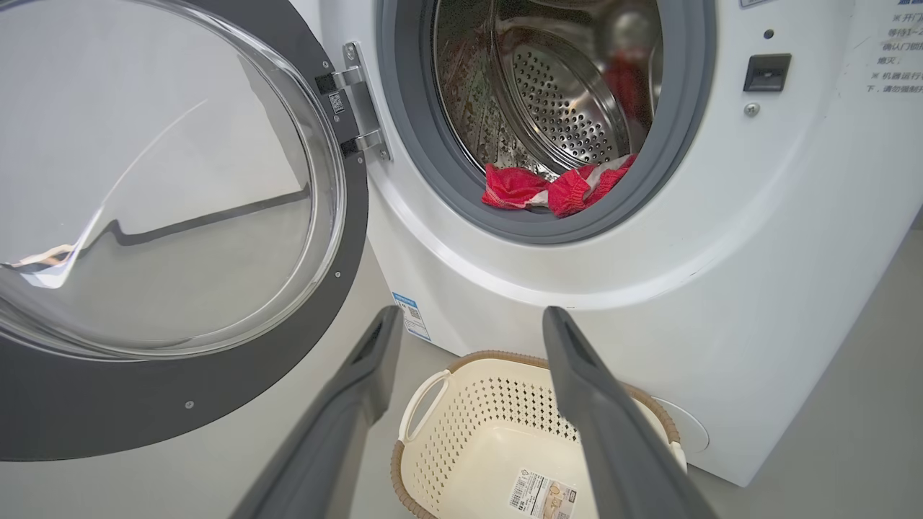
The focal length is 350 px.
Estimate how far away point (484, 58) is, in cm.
67.6
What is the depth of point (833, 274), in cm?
23.9
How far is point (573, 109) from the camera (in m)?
0.666
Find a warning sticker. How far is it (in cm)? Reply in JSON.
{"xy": [543, 498], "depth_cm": 48.1}
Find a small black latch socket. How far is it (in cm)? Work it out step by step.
Location: (767, 69)
Endpoints: (767, 55), (767, 91)
Apparent size = 91 - 55 = 36 px
Physical size ~ 2.2 cm
Distance from the camera = focal length * physical size / apparent size = 350 * 2.2 / 36 = 21.4 cm
